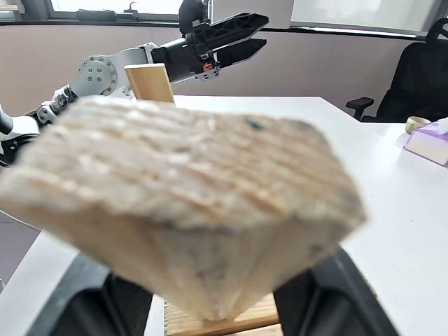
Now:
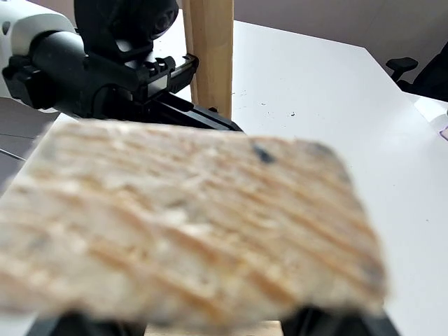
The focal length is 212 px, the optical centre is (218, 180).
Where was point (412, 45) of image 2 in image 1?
[364, 87]
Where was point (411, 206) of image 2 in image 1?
[394, 211]
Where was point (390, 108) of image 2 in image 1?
[353, 137]
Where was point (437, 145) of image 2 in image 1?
[403, 157]
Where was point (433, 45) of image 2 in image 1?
[382, 83]
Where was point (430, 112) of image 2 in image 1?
[390, 133]
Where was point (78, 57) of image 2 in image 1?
hidden
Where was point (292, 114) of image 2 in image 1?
hidden
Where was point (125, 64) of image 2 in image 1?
hidden
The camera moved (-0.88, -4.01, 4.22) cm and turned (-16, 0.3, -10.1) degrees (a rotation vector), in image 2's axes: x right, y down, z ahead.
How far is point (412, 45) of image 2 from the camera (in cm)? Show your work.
Same point in image 1: (364, 87)
Lens distortion: small
With the camera's turn undone = (364, 87) rotated by (16, -0.3, 10.1) degrees = (408, 40)
Disparity in y = 40 - 45 = -5 px, too small to triangulate
Depth by eye ≈ 119.0 cm
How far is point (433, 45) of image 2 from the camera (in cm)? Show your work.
Same point in image 1: (382, 83)
Lens distortion: too large to triangulate
Depth by eye ≈ 117.9 cm
